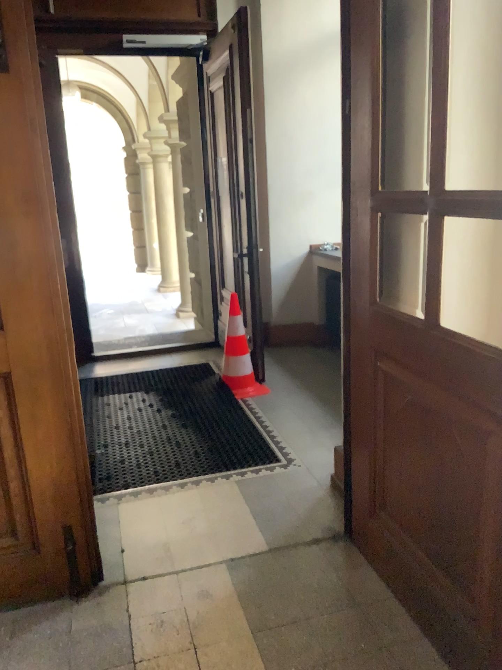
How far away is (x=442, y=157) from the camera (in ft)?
5.12

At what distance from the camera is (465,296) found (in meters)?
1.99

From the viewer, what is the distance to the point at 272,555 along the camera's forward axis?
232 cm

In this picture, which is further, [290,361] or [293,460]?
[290,361]

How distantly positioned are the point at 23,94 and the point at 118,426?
7.73ft

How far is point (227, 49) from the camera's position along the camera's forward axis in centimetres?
412

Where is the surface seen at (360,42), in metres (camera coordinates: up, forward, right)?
(0.98, 1.92, 0.38)

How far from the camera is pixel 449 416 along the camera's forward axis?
1595mm

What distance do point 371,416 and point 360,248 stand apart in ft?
2.07

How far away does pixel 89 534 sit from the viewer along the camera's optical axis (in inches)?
84.4

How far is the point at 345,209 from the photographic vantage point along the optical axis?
2109 mm

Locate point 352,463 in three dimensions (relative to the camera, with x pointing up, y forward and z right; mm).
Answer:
(-554, 2291, 421)

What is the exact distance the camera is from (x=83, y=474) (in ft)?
6.80

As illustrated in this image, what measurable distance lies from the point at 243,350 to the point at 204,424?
30.3 inches

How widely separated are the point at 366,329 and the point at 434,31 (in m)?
1.00

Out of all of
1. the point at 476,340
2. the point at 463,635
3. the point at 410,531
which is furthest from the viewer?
the point at 410,531

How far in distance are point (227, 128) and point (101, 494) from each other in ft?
9.41

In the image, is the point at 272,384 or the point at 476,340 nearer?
the point at 476,340

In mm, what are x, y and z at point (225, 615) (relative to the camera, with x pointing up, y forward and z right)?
(-1025, 2000, -89)

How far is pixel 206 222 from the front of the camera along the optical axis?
4.80 meters

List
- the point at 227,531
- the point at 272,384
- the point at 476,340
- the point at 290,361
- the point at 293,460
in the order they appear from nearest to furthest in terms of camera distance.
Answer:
1. the point at 476,340
2. the point at 227,531
3. the point at 293,460
4. the point at 272,384
5. the point at 290,361

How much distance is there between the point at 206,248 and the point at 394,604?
3.43 m

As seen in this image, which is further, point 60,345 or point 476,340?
point 60,345
